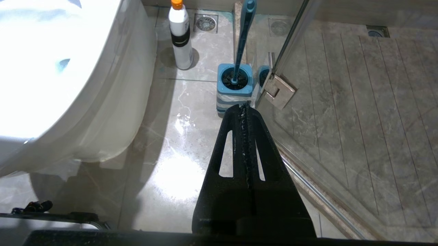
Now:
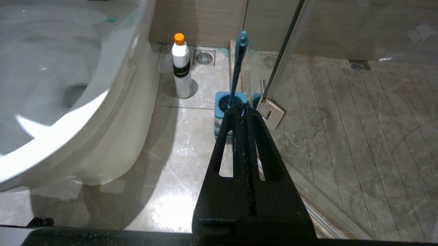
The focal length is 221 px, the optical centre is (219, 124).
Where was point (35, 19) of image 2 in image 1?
out of view
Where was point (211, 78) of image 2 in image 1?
[213, 47]
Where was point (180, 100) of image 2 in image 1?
[180, 72]
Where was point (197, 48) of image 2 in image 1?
[198, 11]
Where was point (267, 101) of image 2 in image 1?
[275, 77]
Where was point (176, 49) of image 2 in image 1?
[173, 14]
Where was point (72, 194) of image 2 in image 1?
[71, 171]
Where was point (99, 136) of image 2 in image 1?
[89, 118]
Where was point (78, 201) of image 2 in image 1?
[78, 178]
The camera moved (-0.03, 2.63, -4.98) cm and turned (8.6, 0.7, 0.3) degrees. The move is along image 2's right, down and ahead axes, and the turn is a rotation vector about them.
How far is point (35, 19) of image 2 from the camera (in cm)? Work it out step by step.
In image 1: out of view, so can't triangulate
Depth: about 52.2 cm
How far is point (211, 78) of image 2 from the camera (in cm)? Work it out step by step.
In image 1: (213, 47)
Lens distortion: small
With the camera's turn undone = (213, 47) rotated by (-8.6, -0.7, -0.3) degrees = (210, 83)
Shift in y = 83 - 78 = 5 px, too small to triangulate
Depth: about 97.5 cm
